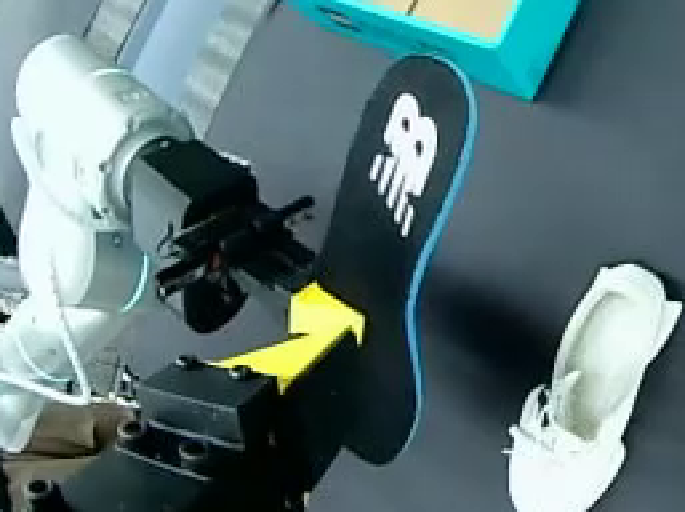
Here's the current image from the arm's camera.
camera range to the shoe at (590, 398) ... 17.7 inches
point (571, 233) distance from lens ... 21.6 inches
nearer item, point (366, 286) vs point (593, 414) ... Point (366, 286)
the shoe at (590, 398) to point (169, 9) dist ... 45.4 inches
